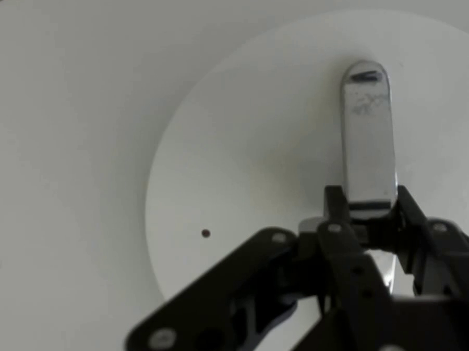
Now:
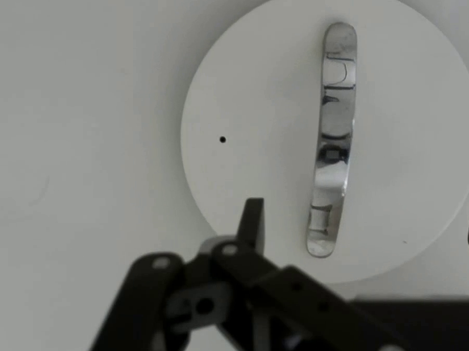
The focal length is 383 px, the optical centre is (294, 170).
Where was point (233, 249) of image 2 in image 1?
on the gripper
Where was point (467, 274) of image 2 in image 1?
hidden
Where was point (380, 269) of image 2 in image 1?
hidden
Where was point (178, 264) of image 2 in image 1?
on the gripper
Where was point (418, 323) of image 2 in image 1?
on the gripper
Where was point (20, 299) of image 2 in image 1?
out of view
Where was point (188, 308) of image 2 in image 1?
on the gripper
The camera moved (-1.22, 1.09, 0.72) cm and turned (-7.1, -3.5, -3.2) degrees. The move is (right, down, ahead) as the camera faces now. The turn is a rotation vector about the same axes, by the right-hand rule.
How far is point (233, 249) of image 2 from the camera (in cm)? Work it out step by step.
Match in image 1: it moves with the camera, so can't triangulate
Depth by eye ~ 11.4 cm
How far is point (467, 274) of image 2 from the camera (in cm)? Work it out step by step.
Match in image 1: hidden, so can't triangulate
Depth by eye ~ 29.3 cm
